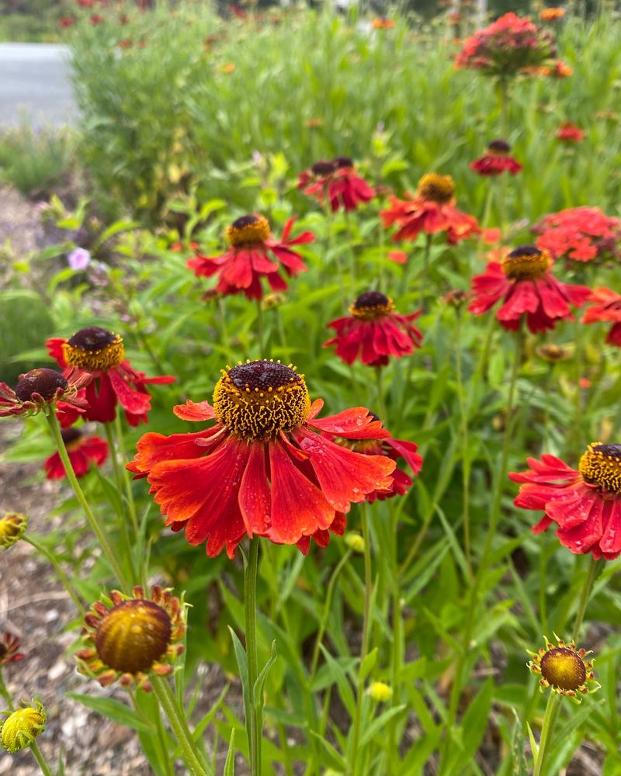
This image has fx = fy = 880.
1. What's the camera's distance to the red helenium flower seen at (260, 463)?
roughly 205 mm
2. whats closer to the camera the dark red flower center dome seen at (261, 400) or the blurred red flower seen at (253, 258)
the dark red flower center dome
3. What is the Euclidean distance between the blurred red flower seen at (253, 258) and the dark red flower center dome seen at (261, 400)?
roughly 143 mm
